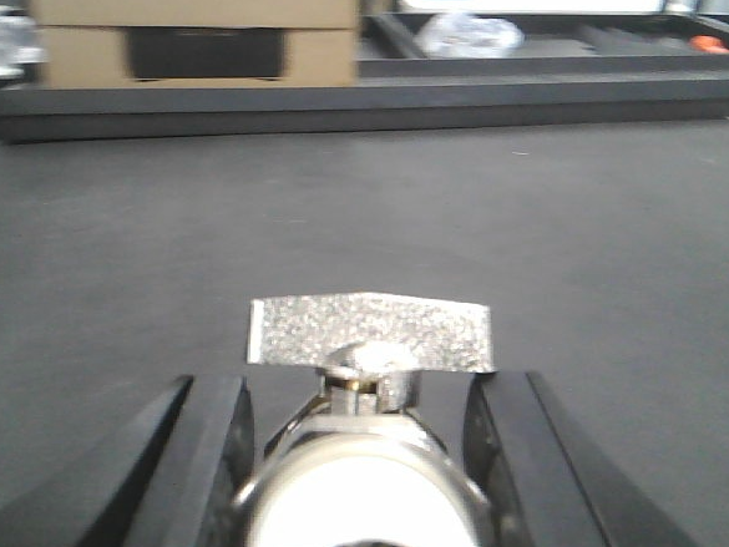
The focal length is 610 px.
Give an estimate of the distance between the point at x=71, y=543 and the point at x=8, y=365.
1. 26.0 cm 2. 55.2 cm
2
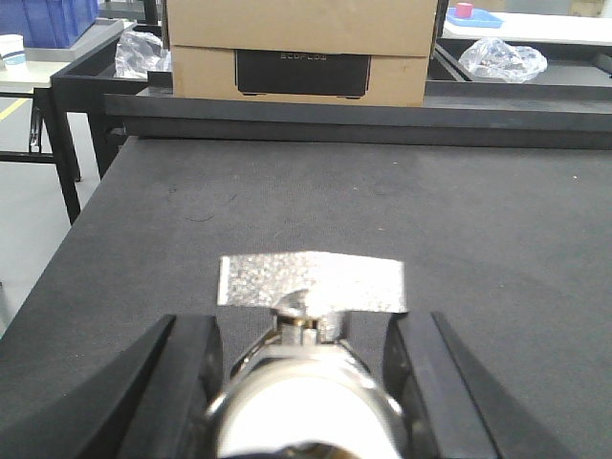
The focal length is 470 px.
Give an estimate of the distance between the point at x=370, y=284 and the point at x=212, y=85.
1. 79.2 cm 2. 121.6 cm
1
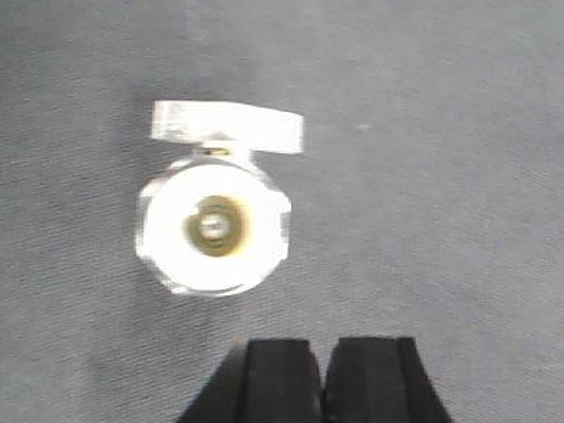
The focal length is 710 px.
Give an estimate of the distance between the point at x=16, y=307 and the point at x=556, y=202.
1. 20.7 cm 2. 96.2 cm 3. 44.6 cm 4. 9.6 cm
1
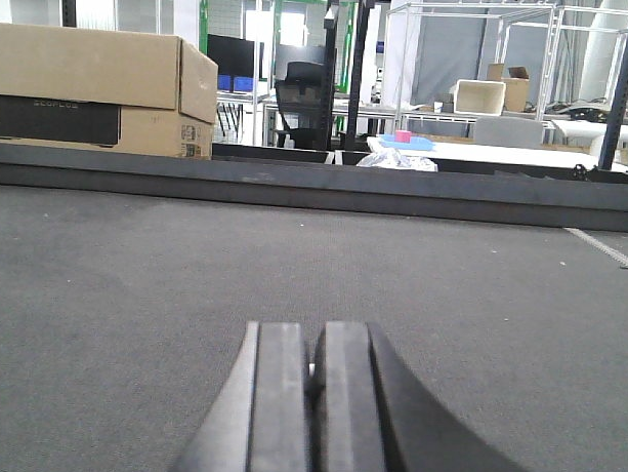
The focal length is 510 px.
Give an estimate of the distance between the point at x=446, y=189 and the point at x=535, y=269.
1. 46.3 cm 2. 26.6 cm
2
